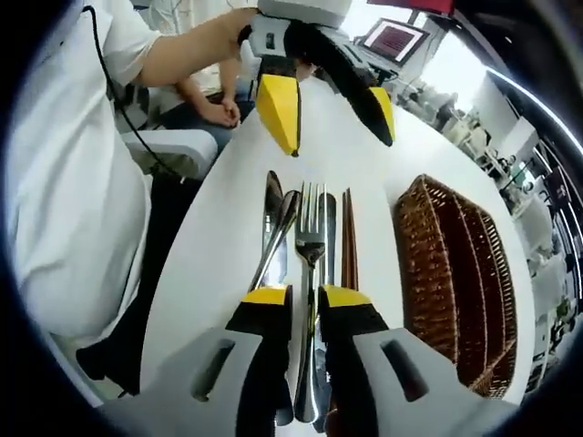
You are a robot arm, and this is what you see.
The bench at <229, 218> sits 15 cm from the camera.
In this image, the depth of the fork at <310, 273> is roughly 14 cm.
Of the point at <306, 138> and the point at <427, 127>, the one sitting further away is the point at <427, 127>.
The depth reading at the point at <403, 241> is 19 cm.
